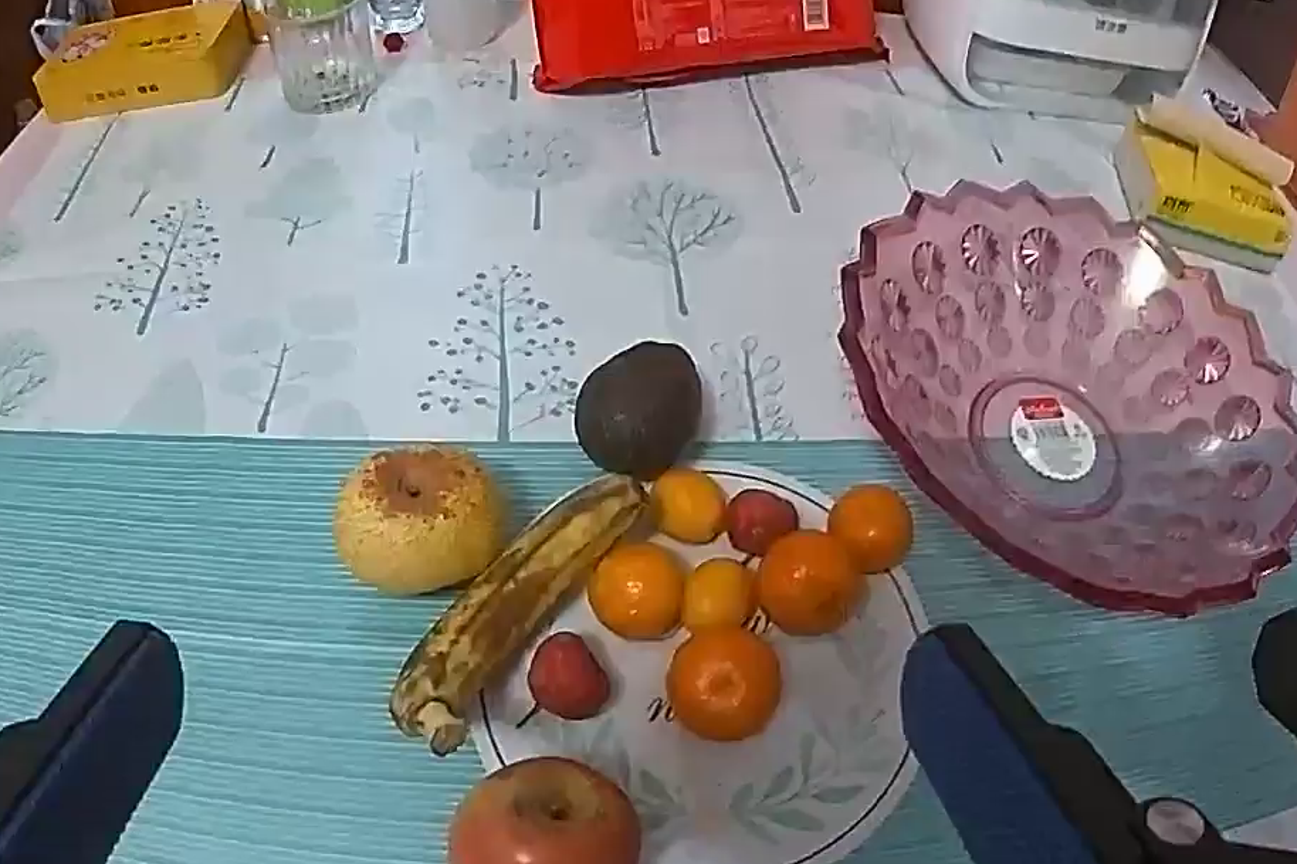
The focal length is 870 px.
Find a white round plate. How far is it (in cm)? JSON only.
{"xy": [752, 816], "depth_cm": 30.8}
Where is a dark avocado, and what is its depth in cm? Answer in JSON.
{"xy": [643, 400], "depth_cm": 38.1}
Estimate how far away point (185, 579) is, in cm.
38.7
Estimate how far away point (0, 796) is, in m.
0.070
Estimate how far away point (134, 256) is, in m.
0.543
